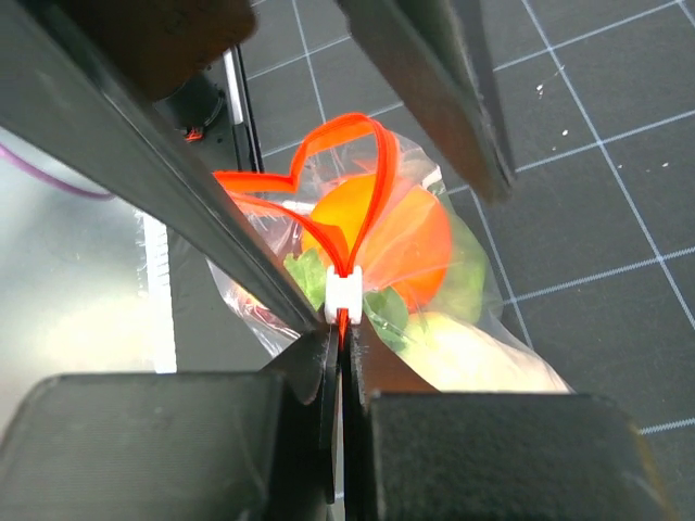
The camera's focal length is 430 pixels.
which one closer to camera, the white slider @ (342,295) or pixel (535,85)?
white slider @ (342,295)
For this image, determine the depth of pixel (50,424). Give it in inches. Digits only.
1.2
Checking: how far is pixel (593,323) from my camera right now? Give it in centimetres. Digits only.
31.1
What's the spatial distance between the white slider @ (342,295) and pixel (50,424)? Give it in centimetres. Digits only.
8.4
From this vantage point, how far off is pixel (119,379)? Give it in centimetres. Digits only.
3.4
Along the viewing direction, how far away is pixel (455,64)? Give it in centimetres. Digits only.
8.6
